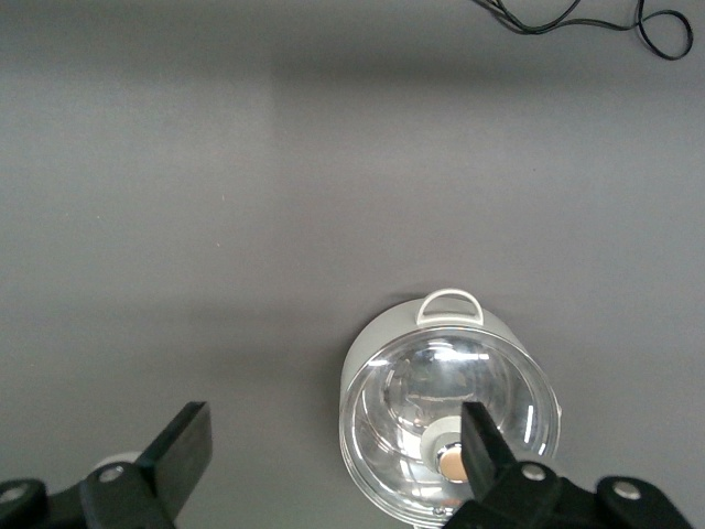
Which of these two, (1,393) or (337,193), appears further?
(1,393)

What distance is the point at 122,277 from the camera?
1.890 ft

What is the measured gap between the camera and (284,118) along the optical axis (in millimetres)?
541

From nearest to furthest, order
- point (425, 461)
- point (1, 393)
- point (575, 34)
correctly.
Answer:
point (425, 461) → point (575, 34) → point (1, 393)

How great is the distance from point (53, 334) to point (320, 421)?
0.393 m

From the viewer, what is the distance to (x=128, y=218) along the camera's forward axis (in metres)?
0.563

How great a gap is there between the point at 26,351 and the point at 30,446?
14.7 cm

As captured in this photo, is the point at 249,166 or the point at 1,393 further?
the point at 1,393

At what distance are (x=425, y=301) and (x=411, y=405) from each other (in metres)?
0.195

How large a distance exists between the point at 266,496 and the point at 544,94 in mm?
676

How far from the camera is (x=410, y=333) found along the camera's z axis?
45.1 centimetres

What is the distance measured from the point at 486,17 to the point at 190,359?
59.1 cm

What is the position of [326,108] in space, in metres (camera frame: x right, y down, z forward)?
(-0.037, -0.199, 0.538)

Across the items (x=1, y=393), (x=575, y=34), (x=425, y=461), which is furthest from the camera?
(x=1, y=393)

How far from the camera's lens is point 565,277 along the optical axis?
22.32 inches

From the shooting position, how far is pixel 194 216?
1.843 feet

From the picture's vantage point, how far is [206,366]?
1.953 feet

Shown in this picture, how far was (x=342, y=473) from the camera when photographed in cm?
62.0

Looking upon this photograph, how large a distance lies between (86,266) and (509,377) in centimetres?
57.1

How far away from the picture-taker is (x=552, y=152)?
21.35 inches

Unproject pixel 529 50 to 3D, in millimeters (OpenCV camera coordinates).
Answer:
(215, -267, 523)

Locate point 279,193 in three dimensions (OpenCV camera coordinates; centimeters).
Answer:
(-10.0, -9.5, 55.6)
